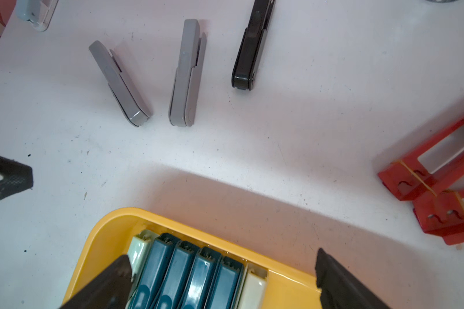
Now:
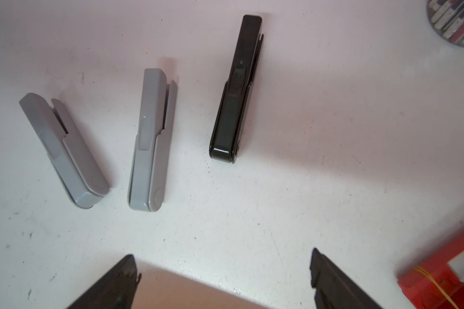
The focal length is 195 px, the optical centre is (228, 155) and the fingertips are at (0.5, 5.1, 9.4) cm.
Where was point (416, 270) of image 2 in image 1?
[393, 162]
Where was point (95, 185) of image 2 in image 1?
[143, 108]
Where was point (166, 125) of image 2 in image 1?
[198, 64]
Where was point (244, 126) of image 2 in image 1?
[259, 62]
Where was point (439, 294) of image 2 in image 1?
[411, 179]
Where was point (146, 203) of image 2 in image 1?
[183, 118]
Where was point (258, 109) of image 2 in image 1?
[269, 54]
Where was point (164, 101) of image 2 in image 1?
[197, 46]
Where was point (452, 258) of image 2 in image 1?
[421, 154]
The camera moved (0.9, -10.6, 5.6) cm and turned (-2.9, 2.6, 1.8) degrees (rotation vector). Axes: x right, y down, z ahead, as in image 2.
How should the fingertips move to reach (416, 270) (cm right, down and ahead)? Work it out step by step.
Match in image 1: (393, 162)
Lens distortion: small
Corrected for the turn = (393, 162) rotated by (2.9, -2.6, -1.8) degrees = (378, 147)
Parallax in y = 147 − 270 = -123 px
Pixels from centre = 147 − 155 = -8 px
Depth = (focal length × move down − pixels from centre × move ahead) / parallax = (195 × (-10.6) − (-8) × 5.6) / (-123) = (-2067 − (-44.8)) / (-123) = -2022.2 / (-123) = 16.4 cm
Right of the camera ≈ 15.9 cm
Down from the camera ≈ 9.0 cm
From the fingertips = (right, down, depth) − fingertips = (15.9, 9.0, 16.4) − (0.5, 5.1, 9.4) = (15.4, 3.9, 7.0) cm
Would closing now pinch that exact spot? no
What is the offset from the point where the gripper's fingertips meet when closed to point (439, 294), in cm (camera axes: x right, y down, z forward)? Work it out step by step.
Match in image 1: (411, 179)
Lens distortion: small
Corrected for the turn = (411, 179) rotated by (2.9, -2.6, -1.8) degrees = (395, 163)
Parallax in y = 163 − 294 = -131 px
Pixels from centre = 163 − 155 = 8 px
Depth = (focal length × move down − pixels from centre × move ahead) / parallax = (195 × (-10.6) − 8 × 5.6) / (-131) = (-2067 − 44.8) / (-131) = -2111.8 / (-131) = 16.1 cm
Right of the camera ≈ 17.5 cm
Down from the camera ≈ 10.8 cm
From the fingertips = (right, down, depth) − fingertips = (17.5, 10.8, 16.1) − (0.5, 5.1, 9.4) = (17.0, 5.7, 6.7) cm
Would closing now pinch that exact spot? no
